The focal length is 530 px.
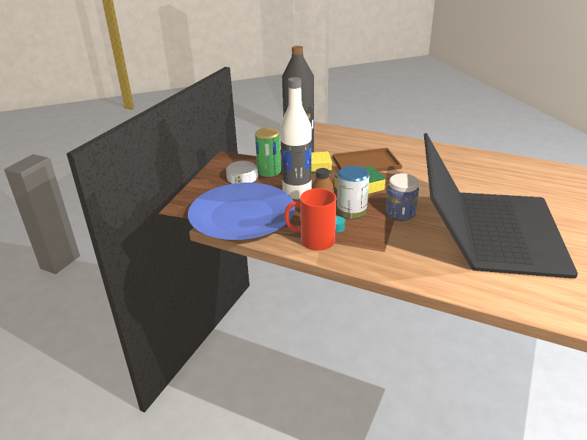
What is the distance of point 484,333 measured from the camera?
2.095m

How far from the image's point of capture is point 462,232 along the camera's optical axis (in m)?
1.141

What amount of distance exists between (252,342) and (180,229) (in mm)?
584

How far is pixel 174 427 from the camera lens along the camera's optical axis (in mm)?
1772

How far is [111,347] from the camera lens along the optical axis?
2.079 m

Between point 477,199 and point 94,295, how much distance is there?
5.651 ft

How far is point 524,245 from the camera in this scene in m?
1.153

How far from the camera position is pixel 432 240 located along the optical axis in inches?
47.20

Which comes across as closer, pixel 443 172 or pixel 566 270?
pixel 566 270

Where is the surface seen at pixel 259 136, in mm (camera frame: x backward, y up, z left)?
(-1400, 220, 90)

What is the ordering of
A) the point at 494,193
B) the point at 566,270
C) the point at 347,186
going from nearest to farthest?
the point at 566,270 → the point at 347,186 → the point at 494,193

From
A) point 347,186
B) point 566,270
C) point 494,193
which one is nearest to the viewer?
point 566,270

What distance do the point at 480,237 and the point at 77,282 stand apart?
6.176ft

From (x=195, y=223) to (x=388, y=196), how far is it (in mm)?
459

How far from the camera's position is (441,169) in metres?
1.240

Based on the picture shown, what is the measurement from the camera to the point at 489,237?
1183mm

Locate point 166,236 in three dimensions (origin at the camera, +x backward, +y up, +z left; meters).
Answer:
(-1.707, -0.053, 0.410)

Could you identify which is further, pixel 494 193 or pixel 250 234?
pixel 494 193

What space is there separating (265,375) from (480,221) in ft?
3.463

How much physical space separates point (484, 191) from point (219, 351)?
1.184m

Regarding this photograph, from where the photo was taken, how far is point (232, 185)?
1.390m

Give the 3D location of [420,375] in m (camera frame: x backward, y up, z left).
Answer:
(-1.930, -0.565, -0.461)

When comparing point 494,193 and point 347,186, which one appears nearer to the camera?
point 347,186
